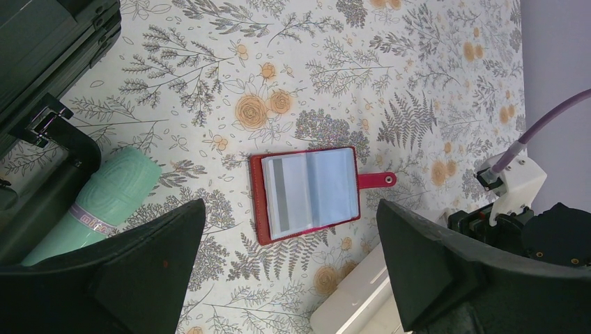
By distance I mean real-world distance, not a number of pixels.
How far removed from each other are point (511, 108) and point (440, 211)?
0.358 metres

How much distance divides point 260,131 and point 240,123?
0.082 ft

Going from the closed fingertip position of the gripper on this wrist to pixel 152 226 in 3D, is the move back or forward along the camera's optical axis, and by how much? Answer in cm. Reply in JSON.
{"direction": "back", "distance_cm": 4.5}

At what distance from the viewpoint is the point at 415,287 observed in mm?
104

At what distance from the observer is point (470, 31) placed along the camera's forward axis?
0.597 metres

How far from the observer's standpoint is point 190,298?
30.7cm

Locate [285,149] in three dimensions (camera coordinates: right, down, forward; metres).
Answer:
(-0.014, -0.026, 0.368)

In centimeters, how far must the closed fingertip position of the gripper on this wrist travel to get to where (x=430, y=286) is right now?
7.4

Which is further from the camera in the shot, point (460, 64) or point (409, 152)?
point (460, 64)

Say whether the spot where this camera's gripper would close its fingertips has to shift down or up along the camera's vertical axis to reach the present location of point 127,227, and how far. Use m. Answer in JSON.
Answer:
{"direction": "down", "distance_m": 0.035}

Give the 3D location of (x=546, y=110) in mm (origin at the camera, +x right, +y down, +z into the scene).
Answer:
(594, -143, 705)

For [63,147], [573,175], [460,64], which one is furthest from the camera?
[573,175]

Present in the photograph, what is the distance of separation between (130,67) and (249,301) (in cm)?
27.5

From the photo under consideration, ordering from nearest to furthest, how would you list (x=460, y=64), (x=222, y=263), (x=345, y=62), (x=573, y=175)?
(x=222, y=263), (x=345, y=62), (x=460, y=64), (x=573, y=175)

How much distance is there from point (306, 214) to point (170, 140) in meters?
0.179

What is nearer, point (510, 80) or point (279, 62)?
point (279, 62)

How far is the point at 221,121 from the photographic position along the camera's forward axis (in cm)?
32.6

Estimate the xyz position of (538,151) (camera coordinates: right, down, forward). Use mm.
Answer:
(589, -46, 722)

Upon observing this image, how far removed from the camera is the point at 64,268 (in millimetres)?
62

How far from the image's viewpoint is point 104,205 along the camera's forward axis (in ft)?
0.767

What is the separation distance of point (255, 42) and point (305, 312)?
13.31 inches

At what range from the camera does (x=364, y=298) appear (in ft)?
1.177

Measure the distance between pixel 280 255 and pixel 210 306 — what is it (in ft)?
0.314

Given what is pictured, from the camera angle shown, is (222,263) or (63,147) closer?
(63,147)

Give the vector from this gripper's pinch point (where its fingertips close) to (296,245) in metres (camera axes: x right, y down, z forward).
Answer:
(0.002, 0.075, 0.226)

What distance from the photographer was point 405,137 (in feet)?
1.598

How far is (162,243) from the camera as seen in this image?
0.333 feet
